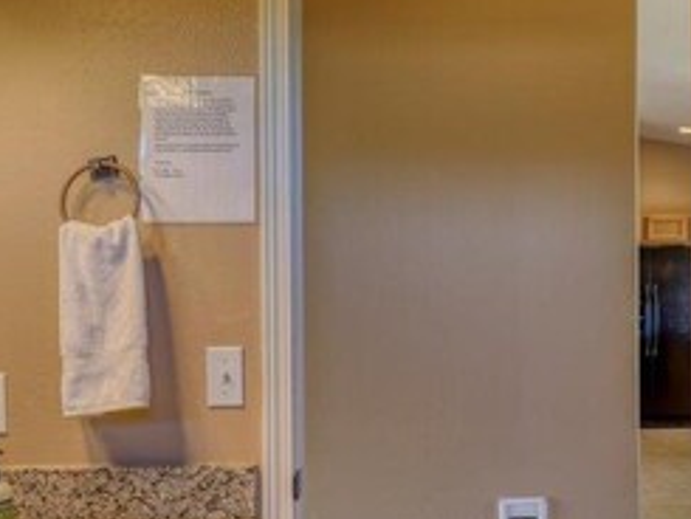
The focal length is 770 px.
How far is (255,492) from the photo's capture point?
58.6 inches

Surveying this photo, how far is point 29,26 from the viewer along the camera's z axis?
5.19 ft

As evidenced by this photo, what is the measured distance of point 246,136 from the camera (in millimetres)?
1517

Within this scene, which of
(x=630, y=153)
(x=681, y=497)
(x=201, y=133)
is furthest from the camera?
(x=681, y=497)

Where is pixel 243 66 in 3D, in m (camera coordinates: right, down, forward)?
(-0.18, -0.37, 1.53)

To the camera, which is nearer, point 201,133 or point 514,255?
point 201,133

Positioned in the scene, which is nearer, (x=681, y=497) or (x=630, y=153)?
(x=630, y=153)

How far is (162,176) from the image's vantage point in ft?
5.03

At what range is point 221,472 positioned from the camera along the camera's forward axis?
4.90 ft

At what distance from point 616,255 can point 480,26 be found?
0.83 metres

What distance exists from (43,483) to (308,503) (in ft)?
3.48

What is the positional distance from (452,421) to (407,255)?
21.4 inches

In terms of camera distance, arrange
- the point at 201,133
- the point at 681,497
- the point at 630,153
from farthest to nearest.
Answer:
1. the point at 681,497
2. the point at 630,153
3. the point at 201,133

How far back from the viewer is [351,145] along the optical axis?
2.43m

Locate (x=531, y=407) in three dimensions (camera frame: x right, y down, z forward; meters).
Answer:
(0.60, 0.47, 2.36)

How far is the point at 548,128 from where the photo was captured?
2372 mm

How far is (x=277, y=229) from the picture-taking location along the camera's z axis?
151 cm

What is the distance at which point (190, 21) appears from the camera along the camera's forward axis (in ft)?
5.08

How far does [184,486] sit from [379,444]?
102 cm

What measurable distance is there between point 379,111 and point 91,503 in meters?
1.42

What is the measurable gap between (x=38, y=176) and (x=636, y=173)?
1.69m

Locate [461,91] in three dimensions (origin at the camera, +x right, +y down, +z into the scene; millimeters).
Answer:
(376, -525, 2405)

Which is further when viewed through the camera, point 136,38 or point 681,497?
point 681,497
